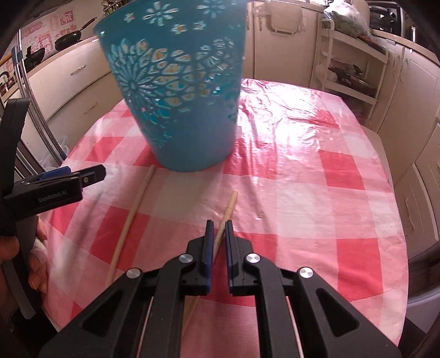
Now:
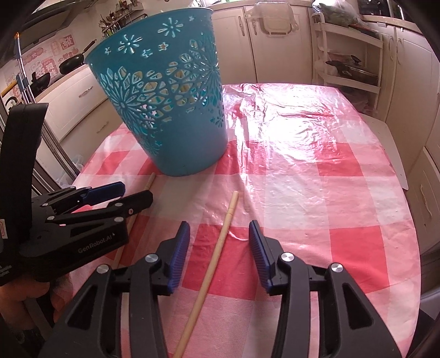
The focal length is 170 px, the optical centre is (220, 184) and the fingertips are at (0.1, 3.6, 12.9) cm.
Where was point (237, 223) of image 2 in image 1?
[250, 229]
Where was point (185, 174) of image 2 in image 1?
[190, 171]
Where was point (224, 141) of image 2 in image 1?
[233, 138]
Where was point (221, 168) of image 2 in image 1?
[229, 167]
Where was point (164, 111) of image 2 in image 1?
[184, 100]
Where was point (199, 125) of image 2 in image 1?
[216, 121]
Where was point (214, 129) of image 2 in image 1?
[229, 126]
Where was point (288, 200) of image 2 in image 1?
[299, 208]
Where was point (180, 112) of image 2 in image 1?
[201, 103]
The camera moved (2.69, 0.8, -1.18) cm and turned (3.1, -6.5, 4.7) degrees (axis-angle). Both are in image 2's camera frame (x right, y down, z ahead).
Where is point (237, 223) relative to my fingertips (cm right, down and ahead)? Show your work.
In image 1: (250, 229)
Lens distortion: small
Without the rotation = (250, 229) rotated by (-3.1, 6.5, -4.7) degrees = (275, 237)
Shift in x = 275 − 237 = 38 px
Pixels from centre = 275 − 220 = 55 px
Depth = (focal length × move right − pixels from centre × move ahead) / shift = (170 × 2.69 − 55 × (-1.18)) / 38 = (457.3 − (-64.9)) / 38 = 522.2 / 38 = 13.7 cm
Right of the camera = (x − centre x) × depth / focal length = (237 − 220) × 13.7 / 170 = 1.4 cm
Down from the camera = (y − centre y) × depth / focal length = (223 − 184) × 13.7 / 170 = 3.1 cm
From the fingertips = (right, down, depth) − fingertips = (1.4, 3.1, 13.7) − (0.1, 3.6, 12.9) = (1.3, -0.5, 0.8) cm
Would the fingertips close on that exact spot? maybe
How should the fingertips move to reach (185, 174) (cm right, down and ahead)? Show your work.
In image 1: (190, 171)
Lens distortion: small
Without the rotation = (190, 171) rotated by (-3.1, 6.5, -4.7) degrees = (209, 182)
Shift in x = 209 − 185 = 24 px
Pixels from centre = 209 − 220 = -11 px
Depth = (focal length × move right − pixels from centre × move ahead) / shift = (170 × 2.69 − (-11) × (-1.18)) / 24 = (457.3 − 12.98) / 24 = 444.32 / 24 = 18.5 cm
Right of the camera = (x − centre x) × depth / focal length = (185 − 220) × 18.5 / 170 = -3.8 cm
Down from the camera = (y − centre y) × depth / focal length = (174 − 184) × 18.5 / 170 = -1.1 cm
From the fingertips = (right, down, depth) − fingertips = (-3.8, -1.1, 18.5) − (0.1, 3.6, 12.9) = (-3.9, -4.7, 5.6) cm
Would the fingertips close on that exact spot? no
